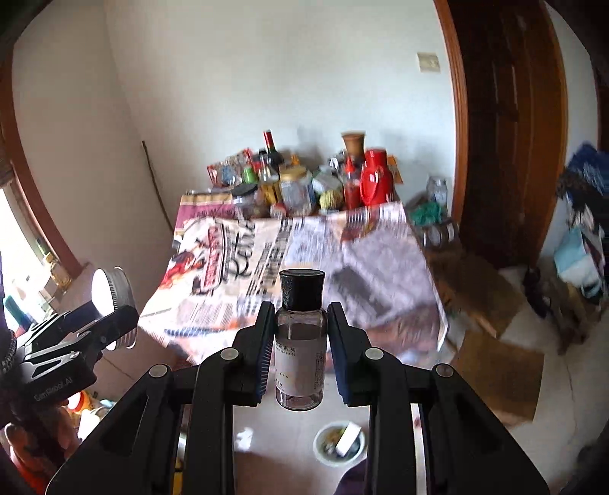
Q: How far from the camera would you say the spot at (x=492, y=256) is?
[A] 26.0 inches
[B] 12.4 inches
[C] 54.4 inches
[D] 113.9 inches
A: C
Q: 15 inches: is the spot at (x=162, y=310) farther than that from the camera?
[A] Yes
[B] No
A: A
Q: I'd like the distance from the camera to the spot at (x=458, y=112).
[A] 6.6 inches
[B] 12.9 inches
[C] 3.4 inches
[D] 25.4 inches
A: D
Q: camera to the spot at (x=292, y=190) distance pls
[A] 27.0 inches
[B] 17.0 inches
A: A
Q: Camera-to-spot at (x=289, y=304) range?
[A] 7.5 inches
[B] 4.4 inches
A: B
Q: How far off is the spot at (x=314, y=184) from whoever took this picture?
[A] 58.2 inches
[B] 30.0 inches
A: B
Q: What is the distance between the camera and the spot at (x=292, y=370)?
[A] 6.9 inches
[B] 4.2 inches
[C] 11.3 inches
A: B
